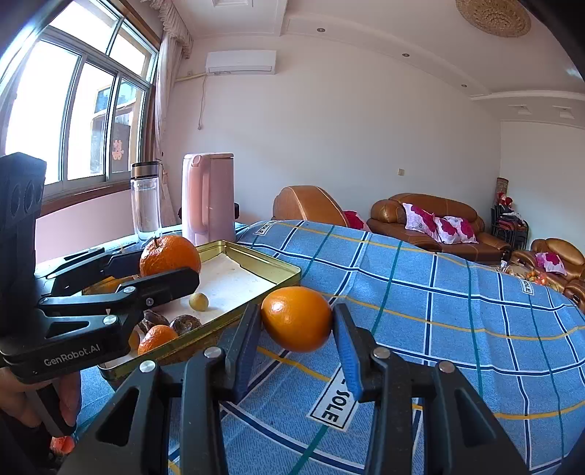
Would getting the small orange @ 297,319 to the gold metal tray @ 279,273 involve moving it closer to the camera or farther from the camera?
farther
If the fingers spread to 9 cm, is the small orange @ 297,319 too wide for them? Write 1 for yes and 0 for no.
0
